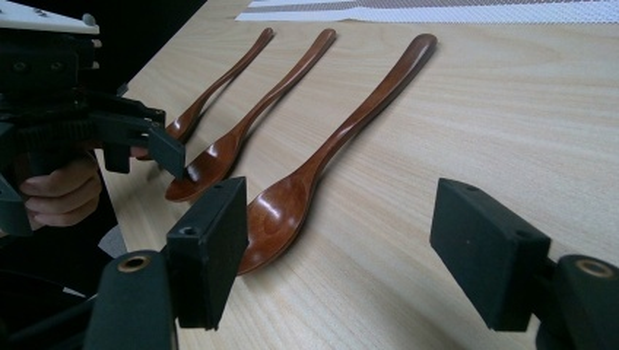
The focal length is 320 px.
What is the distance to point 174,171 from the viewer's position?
223mm

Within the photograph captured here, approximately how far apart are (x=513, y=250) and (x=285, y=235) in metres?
0.107

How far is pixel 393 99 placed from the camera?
18.4 cm

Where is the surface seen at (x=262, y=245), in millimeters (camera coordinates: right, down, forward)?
(-23, 35, 159)

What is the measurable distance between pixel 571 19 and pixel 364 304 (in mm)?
165

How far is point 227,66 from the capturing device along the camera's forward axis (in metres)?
0.350

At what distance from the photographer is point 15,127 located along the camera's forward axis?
0.192m

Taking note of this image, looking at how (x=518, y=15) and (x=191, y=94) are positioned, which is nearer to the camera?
(x=518, y=15)

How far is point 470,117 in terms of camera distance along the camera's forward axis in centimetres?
15.0

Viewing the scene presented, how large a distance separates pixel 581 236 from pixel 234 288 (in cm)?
15.2

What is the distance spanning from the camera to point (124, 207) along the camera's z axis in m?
0.290

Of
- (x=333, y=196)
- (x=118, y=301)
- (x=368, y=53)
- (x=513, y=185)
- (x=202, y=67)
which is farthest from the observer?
(x=202, y=67)

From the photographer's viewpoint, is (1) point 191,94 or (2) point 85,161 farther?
(1) point 191,94

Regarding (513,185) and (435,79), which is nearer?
(513,185)

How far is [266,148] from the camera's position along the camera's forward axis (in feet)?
0.739

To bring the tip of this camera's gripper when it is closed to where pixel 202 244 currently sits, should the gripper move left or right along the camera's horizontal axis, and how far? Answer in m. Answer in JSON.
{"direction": "left", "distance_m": 0.031}

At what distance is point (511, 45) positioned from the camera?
0.526 ft

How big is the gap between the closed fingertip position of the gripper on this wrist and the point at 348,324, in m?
0.055

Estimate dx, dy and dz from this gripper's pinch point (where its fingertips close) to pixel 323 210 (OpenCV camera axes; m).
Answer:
(-0.001, 0.010, 0.054)

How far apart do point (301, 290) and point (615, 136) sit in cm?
13.8

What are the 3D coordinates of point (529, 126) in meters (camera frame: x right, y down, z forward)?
(0.094, -0.021, 0.133)

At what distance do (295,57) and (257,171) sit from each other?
0.393ft

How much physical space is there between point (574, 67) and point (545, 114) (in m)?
0.027

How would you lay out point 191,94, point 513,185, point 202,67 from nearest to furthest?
point 513,185 → point 191,94 → point 202,67

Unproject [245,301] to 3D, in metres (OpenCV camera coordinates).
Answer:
(-0.032, 0.064, 0.161)

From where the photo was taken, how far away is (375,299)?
128 millimetres

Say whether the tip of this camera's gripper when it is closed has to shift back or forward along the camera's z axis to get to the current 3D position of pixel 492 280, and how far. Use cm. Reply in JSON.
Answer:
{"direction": "back", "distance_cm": 4.4}
